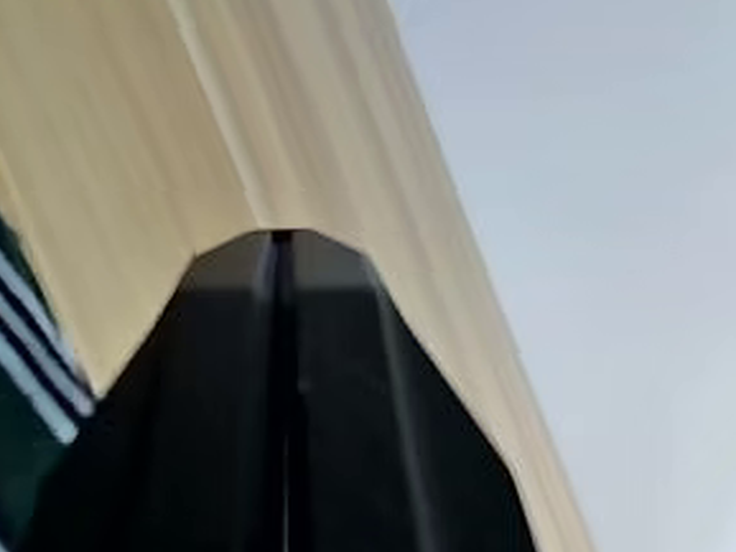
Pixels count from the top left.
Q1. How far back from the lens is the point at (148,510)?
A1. ~5.8 cm

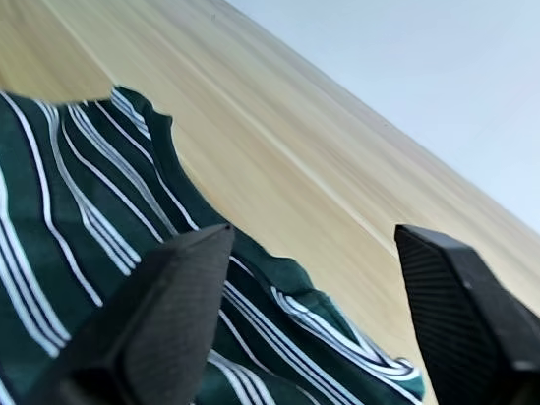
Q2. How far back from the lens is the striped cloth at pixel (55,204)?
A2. ~15.9 cm

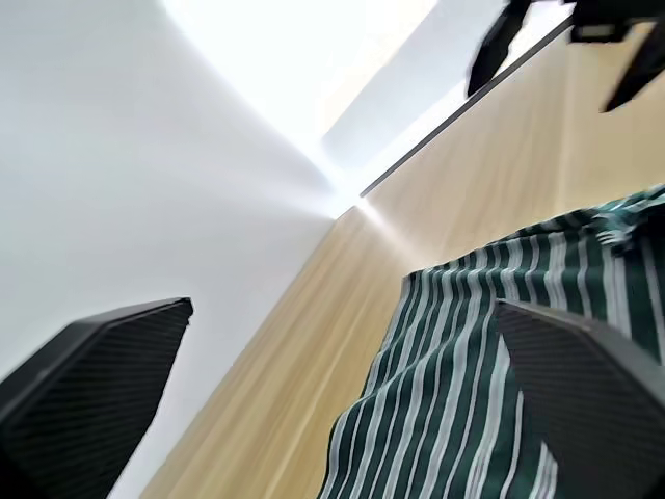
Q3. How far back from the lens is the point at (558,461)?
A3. ~6.4 cm

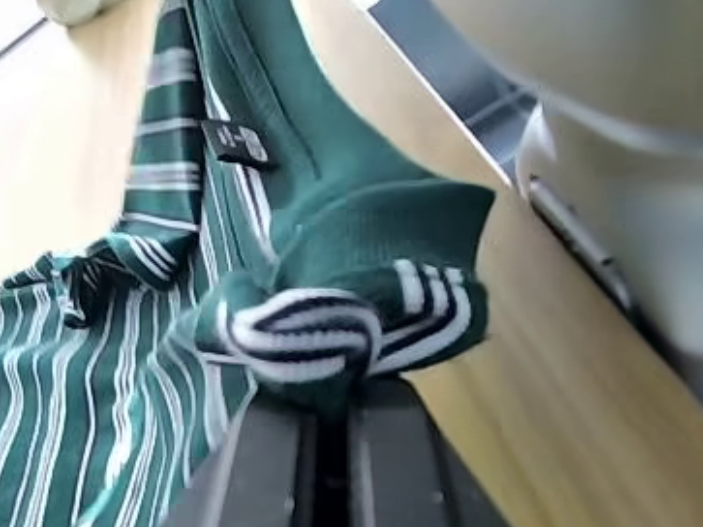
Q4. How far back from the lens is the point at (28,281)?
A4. ~28.3 cm

